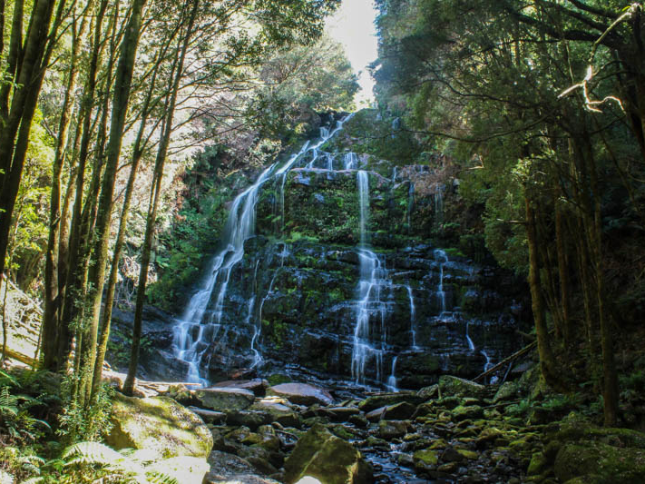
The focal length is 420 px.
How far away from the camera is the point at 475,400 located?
28.8 ft

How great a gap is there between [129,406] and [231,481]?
1548mm

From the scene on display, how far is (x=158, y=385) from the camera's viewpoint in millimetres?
9934

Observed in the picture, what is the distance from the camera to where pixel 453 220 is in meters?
16.8

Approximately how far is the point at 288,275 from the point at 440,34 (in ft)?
34.8

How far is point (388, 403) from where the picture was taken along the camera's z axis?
362 inches

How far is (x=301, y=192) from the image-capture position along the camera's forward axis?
19.7m

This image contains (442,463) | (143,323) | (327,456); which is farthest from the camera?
(143,323)

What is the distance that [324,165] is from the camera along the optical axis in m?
21.7

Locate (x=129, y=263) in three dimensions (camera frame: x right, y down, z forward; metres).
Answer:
(-6.42, 0.72, 13.73)

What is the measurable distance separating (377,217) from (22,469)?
53.8ft

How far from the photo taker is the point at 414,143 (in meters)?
7.55

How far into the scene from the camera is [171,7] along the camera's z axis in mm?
7527

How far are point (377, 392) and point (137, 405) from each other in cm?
782

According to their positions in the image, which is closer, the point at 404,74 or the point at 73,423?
the point at 73,423

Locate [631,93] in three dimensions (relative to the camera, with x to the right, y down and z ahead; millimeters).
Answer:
(4336, -2089, 6068)

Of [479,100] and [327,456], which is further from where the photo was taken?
[479,100]

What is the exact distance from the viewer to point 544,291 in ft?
36.7

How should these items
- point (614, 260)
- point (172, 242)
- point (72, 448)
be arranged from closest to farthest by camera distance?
point (72, 448) < point (614, 260) < point (172, 242)

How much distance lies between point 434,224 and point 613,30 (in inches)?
461

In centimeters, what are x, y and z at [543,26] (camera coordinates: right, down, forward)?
(318, -310, 618)

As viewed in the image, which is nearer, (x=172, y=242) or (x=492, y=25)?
(x=492, y=25)

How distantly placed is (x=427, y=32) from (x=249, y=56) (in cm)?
341
